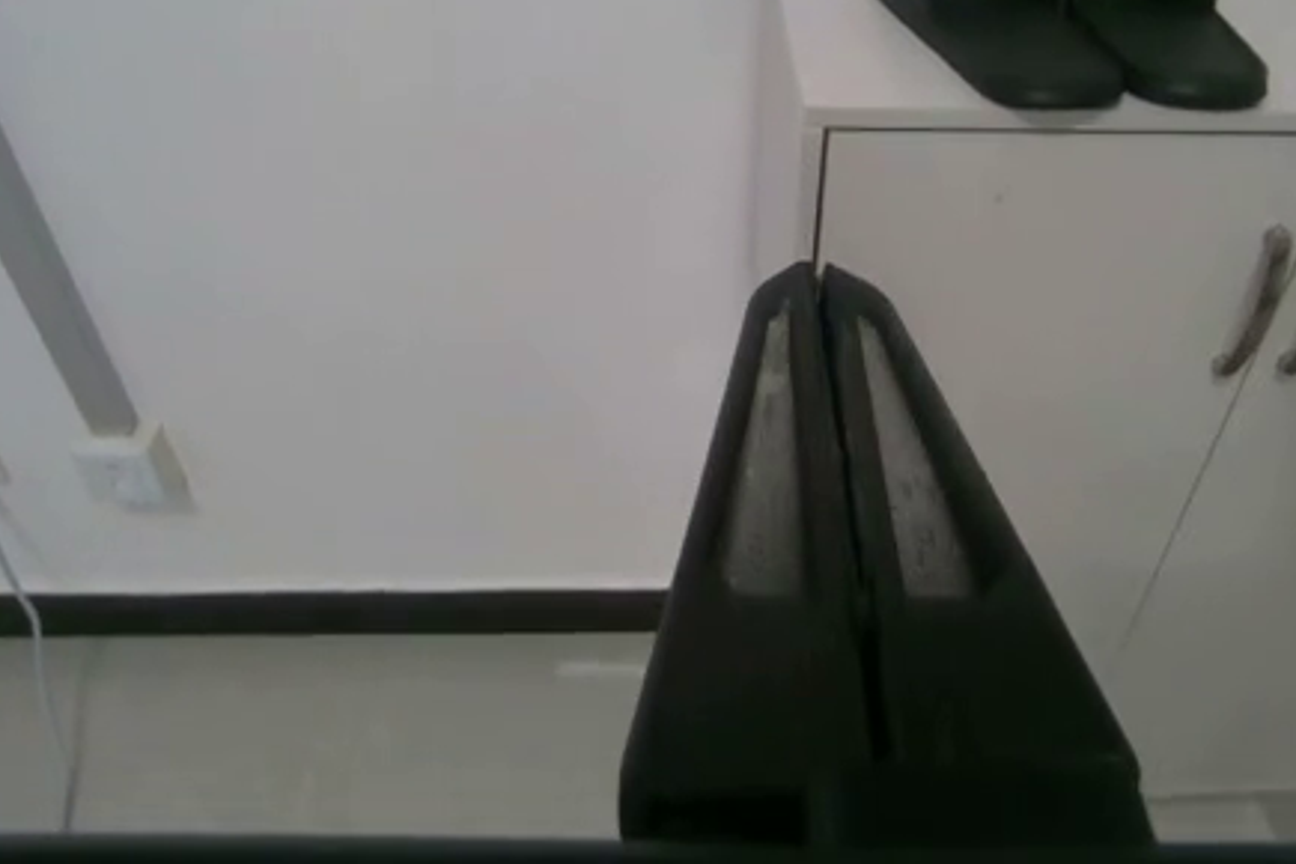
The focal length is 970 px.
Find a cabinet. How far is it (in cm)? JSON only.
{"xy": [1071, 388], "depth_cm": 47.5}
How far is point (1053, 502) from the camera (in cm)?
52.7
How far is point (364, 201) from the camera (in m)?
0.671
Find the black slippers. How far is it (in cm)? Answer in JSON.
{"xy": [1071, 10], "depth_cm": 44.4}
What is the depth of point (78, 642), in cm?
91.6
